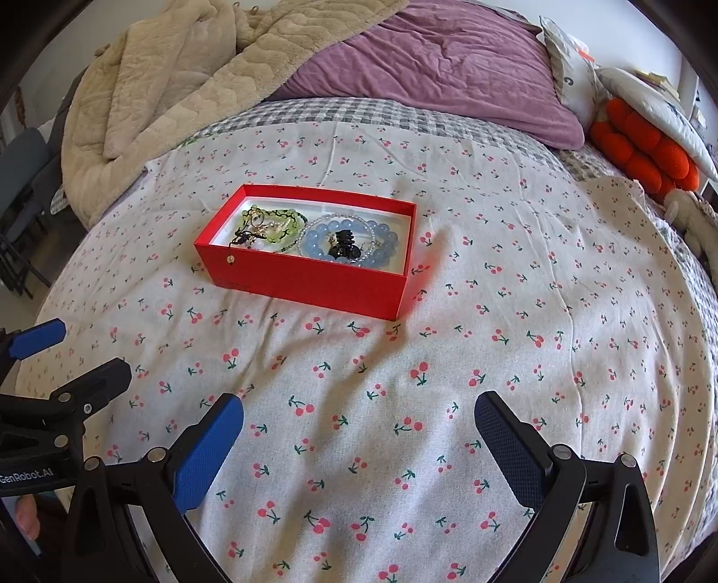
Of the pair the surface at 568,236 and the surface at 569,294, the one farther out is the surface at 568,236.
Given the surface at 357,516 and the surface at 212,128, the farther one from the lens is the surface at 212,128.
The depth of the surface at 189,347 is 208 mm.
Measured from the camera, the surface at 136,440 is 157 mm away.
